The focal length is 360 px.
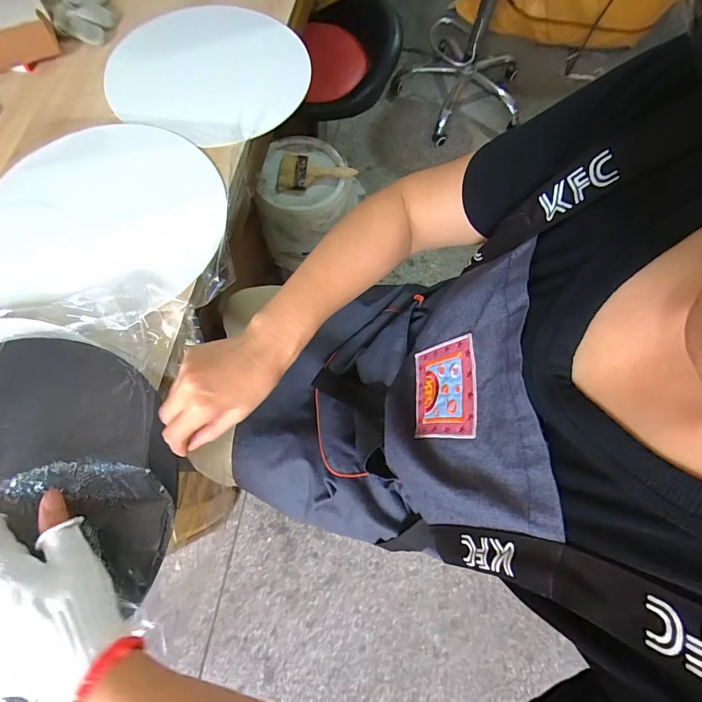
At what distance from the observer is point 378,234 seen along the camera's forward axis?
349mm

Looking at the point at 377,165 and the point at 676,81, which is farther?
the point at 377,165

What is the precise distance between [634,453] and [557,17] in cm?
209.5

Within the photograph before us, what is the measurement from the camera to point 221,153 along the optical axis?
469mm

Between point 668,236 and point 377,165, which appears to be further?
point 377,165

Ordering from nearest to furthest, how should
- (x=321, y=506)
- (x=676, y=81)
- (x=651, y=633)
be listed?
(x=651, y=633)
(x=676, y=81)
(x=321, y=506)

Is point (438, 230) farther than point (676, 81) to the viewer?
Yes

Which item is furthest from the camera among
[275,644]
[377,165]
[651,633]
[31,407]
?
[377,165]

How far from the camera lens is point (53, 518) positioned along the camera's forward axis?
27.4cm

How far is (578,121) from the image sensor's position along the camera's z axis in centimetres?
23.3

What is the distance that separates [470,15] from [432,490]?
259.0cm

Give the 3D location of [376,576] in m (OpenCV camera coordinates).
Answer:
(0.070, 0.636, 1.038)

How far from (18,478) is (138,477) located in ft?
0.387

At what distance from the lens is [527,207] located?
0.257m

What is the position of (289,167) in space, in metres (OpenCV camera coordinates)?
(-0.158, -0.467, 0.901)

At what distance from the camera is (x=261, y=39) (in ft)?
1.918

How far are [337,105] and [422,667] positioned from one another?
1484mm

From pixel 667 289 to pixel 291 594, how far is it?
3.763 feet

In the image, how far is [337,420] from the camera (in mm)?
511

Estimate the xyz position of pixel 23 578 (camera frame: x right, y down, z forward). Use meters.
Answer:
(-0.224, 0.155, 0.241)

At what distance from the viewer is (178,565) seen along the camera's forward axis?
1.019 m

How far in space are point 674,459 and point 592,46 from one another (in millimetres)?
2238

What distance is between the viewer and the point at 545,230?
245mm
